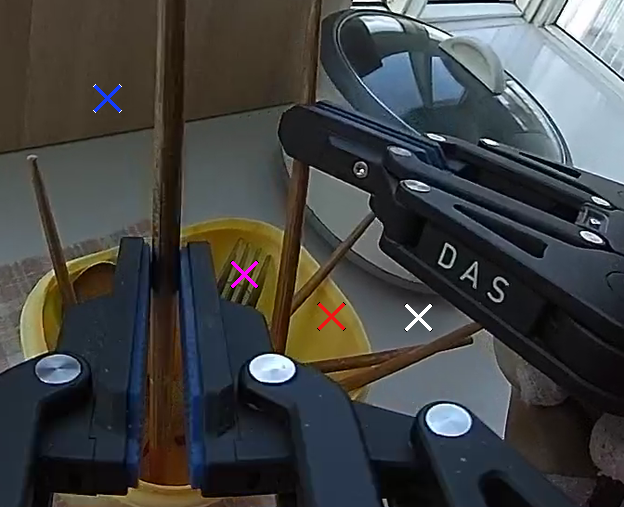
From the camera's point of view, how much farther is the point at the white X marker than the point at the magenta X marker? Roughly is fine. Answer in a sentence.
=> The difference in camera distance, the point at the white X marker minus the point at the magenta X marker, is 216 millimeters.
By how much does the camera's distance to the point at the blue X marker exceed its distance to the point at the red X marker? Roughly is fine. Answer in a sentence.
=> Along the optical axis, the point at the blue X marker lies beyond the point at the red X marker by 174 millimeters.
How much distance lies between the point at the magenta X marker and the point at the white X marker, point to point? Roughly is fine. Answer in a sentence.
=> The distance separating the point at the magenta X marker and the point at the white X marker is roughly 257 millimeters.
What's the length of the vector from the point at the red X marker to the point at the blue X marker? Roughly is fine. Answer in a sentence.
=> The segment joining the point at the red X marker and the point at the blue X marker has a length of 301 millimeters.
